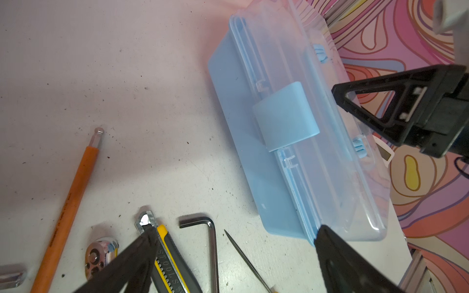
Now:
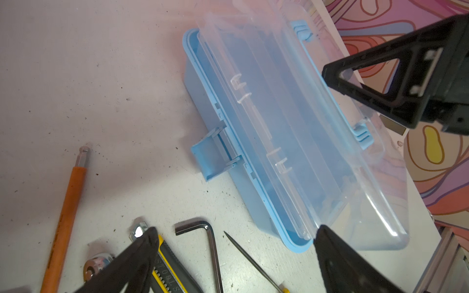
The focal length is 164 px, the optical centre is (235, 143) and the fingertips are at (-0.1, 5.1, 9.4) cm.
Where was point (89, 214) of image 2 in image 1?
[96, 197]
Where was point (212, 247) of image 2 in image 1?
[213, 243]
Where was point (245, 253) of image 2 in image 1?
[242, 253]
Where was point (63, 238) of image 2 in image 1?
[68, 217]
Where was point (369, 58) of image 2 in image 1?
[370, 85]
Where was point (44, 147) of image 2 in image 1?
[58, 122]
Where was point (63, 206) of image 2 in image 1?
[72, 184]
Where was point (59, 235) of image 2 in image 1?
[65, 214]
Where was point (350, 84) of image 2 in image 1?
[353, 104]
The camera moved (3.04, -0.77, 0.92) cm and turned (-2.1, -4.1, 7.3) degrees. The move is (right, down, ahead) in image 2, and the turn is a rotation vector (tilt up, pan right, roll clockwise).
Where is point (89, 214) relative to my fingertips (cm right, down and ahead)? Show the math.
In image 1: (96, 197)
Lens distortion: small
Corrected for the turn = (96, 197) rotated by (2.1, 4.1, -7.3) degrees = (123, 203)
Parallax in x = 123 − 89 = 34 px
Pixels from centre = 123 − 235 = -112 px
Depth = (focal length × move right − pixels from centre × move ahead) / parallax = (164 × 3.04 − (-112) × 0.92) / 34 = (498.56 − (-103.04)) / 34 = 601.6 / 34 = 17.7 cm
Right of the camera ≈ -15.8 cm
Down from the camera ≈ 7.2 cm
From the fingertips = (right, down, depth) − fingertips = (-15.8, 7.2, 17.7) − (-0.1, 5.1, 9.4) = (-15.7, 2.1, 8.3) cm
Would closing now pinch that exact spot? no
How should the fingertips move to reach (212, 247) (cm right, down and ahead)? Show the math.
In image 1: (213, 243)
Lens distortion: small
Corrected for the turn = (213, 243) rotated by (2.1, 4.1, -7.3) degrees = (237, 236)
Parallax in x = 237 − 212 = 25 px
Pixels from centre = 237 − 235 = 2 px
Depth = (focal length × move right − pixels from centre × move ahead) / parallax = (164 × 3.04 − 2 × 0.92) / 25 = (498.56 − 1.84) / 25 = 496.72 / 25 = 19.9 cm
Right of the camera ≈ -2.8 cm
Down from the camera ≈ 11.7 cm
From the fingertips = (right, down, depth) − fingertips = (-2.8, 11.7, 19.9) − (-0.1, 5.1, 9.4) = (-2.7, 6.6, 10.5) cm
Would closing now pinch that exact spot? no
